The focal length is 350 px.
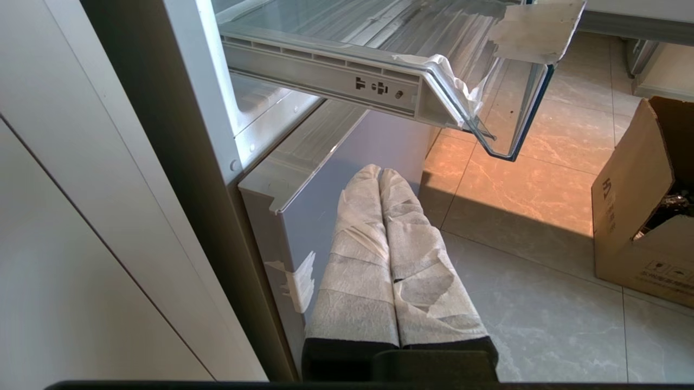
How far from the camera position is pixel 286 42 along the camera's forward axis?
31.6 cm

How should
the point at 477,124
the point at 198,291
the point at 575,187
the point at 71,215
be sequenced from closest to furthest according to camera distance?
the point at 71,215, the point at 477,124, the point at 198,291, the point at 575,187

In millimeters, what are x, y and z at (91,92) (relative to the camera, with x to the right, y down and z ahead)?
(-160, -66, 220)

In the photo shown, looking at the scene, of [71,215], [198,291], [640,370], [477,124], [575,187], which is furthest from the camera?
[575,187]

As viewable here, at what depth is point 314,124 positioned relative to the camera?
41.2 centimetres

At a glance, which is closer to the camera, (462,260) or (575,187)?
(462,260)

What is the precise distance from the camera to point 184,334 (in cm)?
38.6

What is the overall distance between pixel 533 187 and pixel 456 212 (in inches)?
14.53

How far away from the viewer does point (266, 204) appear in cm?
33.0

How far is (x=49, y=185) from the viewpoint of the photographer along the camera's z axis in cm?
21.6

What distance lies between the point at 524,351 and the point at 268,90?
3.365 feet

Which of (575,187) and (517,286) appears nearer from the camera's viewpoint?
(517,286)

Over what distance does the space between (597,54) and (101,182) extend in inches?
111.29

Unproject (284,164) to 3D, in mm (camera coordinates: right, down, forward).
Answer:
(-64, -34, 357)

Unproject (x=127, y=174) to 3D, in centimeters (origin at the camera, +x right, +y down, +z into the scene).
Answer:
(-16.3, -1.8, 26.1)

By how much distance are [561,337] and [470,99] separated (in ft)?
3.428

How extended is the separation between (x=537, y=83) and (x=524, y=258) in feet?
3.724

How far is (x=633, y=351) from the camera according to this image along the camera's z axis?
100.9 cm

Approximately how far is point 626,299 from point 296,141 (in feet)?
4.084

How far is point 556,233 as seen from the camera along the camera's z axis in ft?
4.244

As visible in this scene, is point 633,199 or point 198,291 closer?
point 198,291

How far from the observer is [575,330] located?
1051 mm

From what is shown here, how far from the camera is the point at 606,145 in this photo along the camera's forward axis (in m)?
1.639
